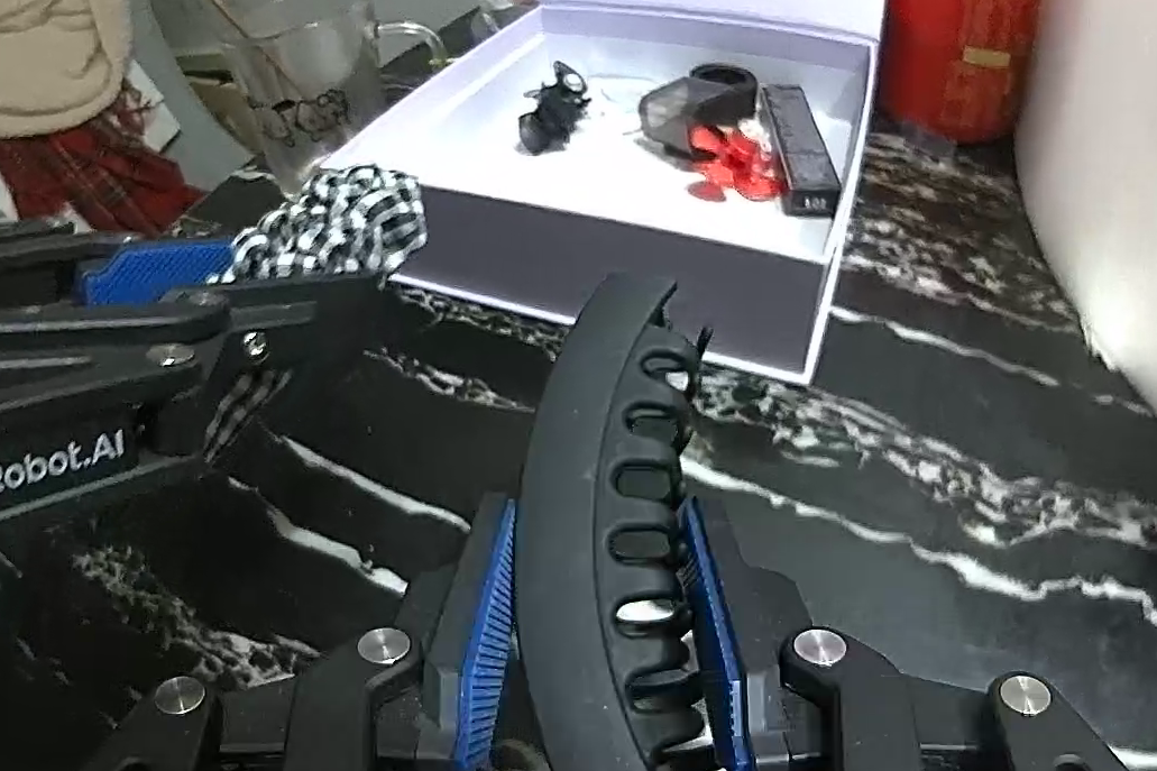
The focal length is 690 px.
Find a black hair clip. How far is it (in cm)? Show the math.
Position in the image: (544, 129)
Opposite edges: (525, 149), (576, 72)
Span in the image = √((576 - 525)² + (149 - 72)²) = 92 px
Physical span ≈ 5.4 cm
Distance = focal length · physical span / span in the image = 690 · 5.4 / 92 = 40.5 cm
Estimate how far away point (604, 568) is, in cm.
10.4
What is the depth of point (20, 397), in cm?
6.1
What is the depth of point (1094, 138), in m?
0.252
